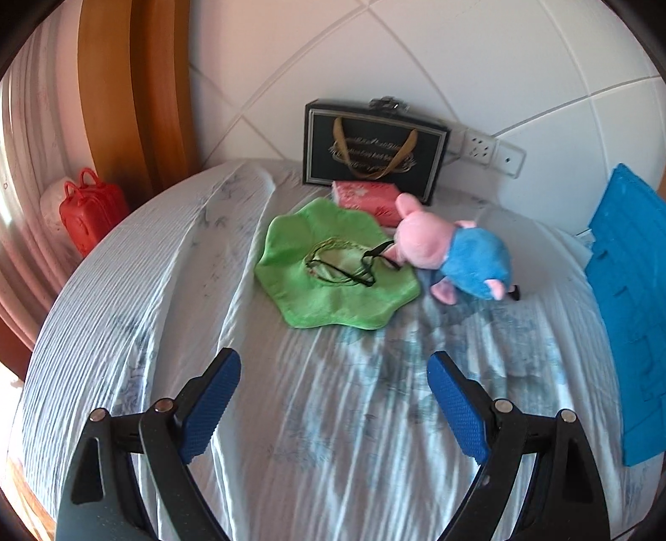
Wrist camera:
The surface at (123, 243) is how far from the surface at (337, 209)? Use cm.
39.1 cm

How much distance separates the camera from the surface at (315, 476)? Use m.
0.167 m

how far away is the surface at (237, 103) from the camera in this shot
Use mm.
494 mm

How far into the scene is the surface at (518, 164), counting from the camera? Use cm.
46.6 cm

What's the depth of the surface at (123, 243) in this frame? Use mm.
359 mm

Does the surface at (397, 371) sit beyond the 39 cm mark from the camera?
no

